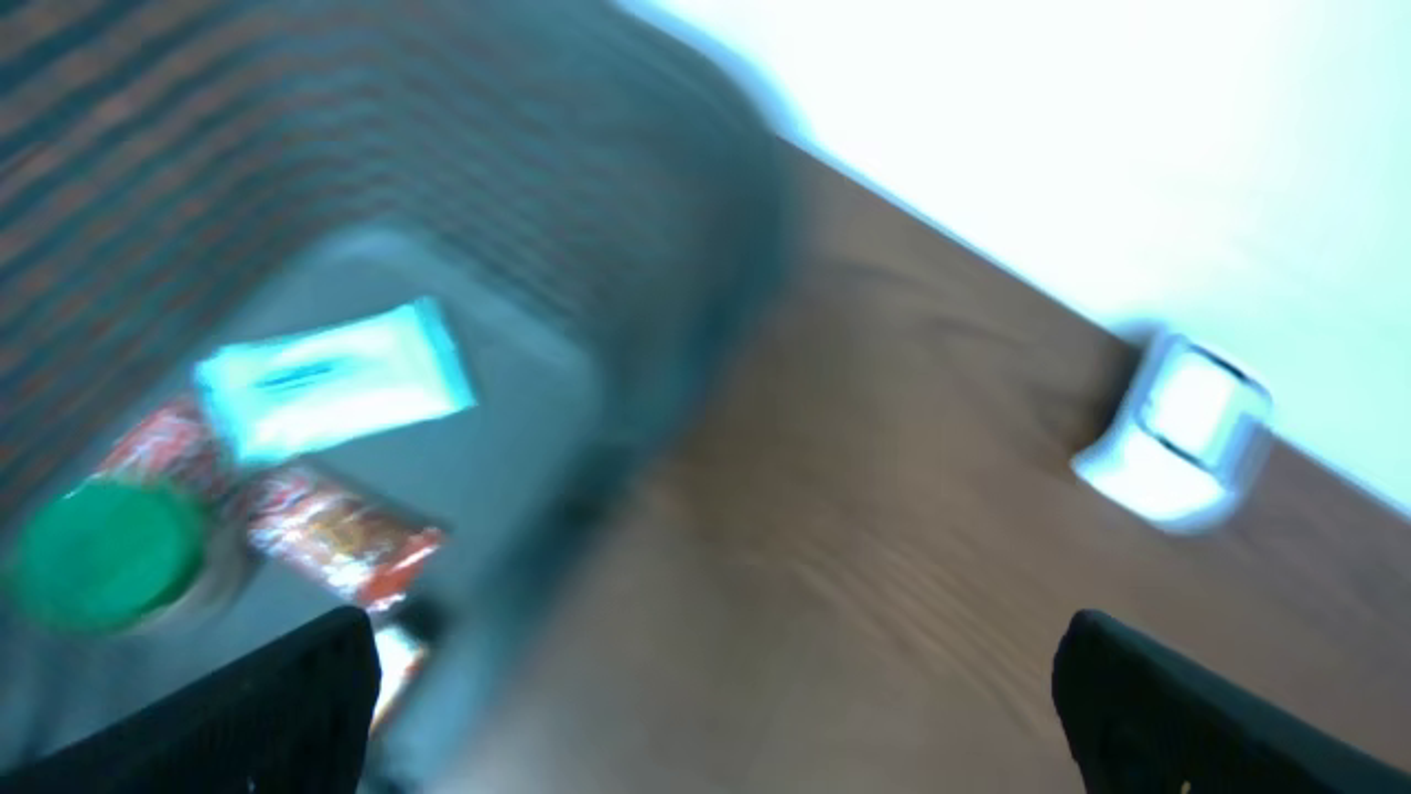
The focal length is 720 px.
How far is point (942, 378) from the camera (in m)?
0.59
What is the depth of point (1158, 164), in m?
0.50
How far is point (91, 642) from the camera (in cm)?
37.2
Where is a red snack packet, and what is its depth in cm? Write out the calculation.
Location: (320, 530)
Endpoints: (247, 496), (415, 575)
Apparent span = √((415 − 247)² + (575 − 496)²) = 186 px
Physical span ≈ 10.5 cm
Distance = focal length × physical span / apparent span = 720 × 10.5 / 186 = 40.6 cm
